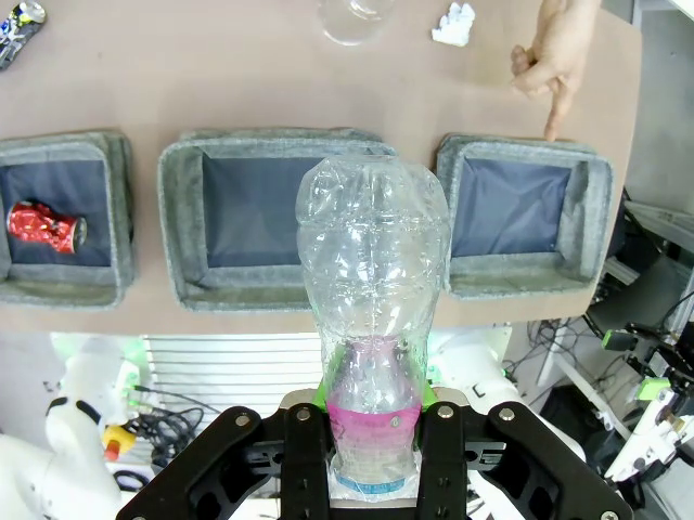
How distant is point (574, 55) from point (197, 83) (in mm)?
439

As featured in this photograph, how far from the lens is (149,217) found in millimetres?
497

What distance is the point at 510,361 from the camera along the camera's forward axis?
211.8 cm

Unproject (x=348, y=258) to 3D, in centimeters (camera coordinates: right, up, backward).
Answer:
(-0.1, 0.2, -10.2)

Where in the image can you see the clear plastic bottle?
[374,272]

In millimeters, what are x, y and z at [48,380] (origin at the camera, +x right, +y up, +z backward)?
(-1527, -581, -1498)

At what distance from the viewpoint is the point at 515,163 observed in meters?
0.554

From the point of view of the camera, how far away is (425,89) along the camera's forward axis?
0.494 m

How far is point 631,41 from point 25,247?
1090mm

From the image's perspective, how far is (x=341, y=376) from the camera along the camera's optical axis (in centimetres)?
10.6

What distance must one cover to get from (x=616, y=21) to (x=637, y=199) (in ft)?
5.459

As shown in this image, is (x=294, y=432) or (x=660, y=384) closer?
(x=294, y=432)

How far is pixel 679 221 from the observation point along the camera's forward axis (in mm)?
1537

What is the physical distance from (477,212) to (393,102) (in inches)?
8.35

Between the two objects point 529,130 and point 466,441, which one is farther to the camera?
point 529,130

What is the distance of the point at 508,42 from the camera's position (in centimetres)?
48.0

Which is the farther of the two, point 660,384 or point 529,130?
point 529,130

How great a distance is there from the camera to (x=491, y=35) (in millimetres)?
472
